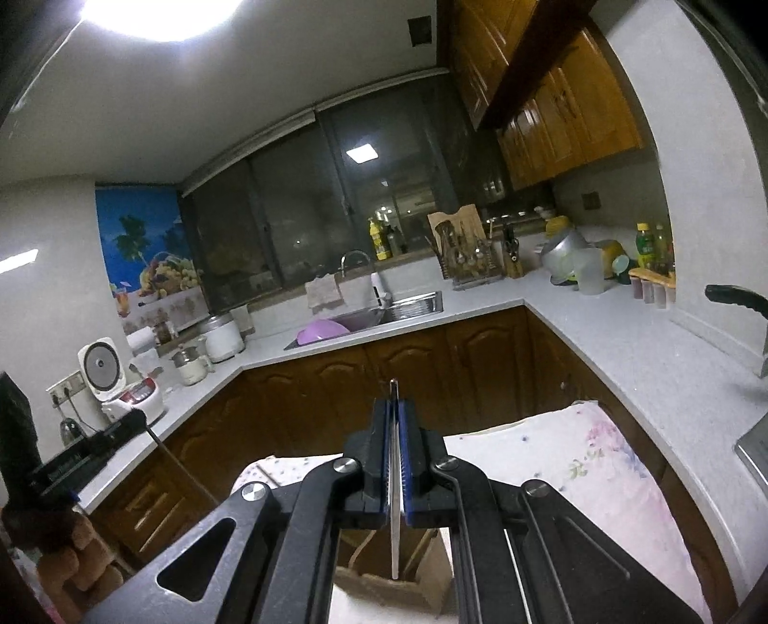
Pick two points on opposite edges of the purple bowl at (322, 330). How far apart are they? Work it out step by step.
True size ≈ 25.8 cm
Opposite edges: (296, 336), (342, 325)
Apparent size = √((342 − 296)² + (336 − 325)²) = 47 px
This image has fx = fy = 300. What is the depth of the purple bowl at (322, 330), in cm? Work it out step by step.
Distance = focal length × true size ÷ apparent size = 300 × 25.8 ÷ 47 = 164.7 cm
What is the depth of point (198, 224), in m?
1.961
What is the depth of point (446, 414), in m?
1.345
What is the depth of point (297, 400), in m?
1.446
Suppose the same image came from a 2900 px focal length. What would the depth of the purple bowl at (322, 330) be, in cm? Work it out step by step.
Distance = focal length × true size ÷ apparent size = 2900 × 25.8 ÷ 47 = 1591.9 cm
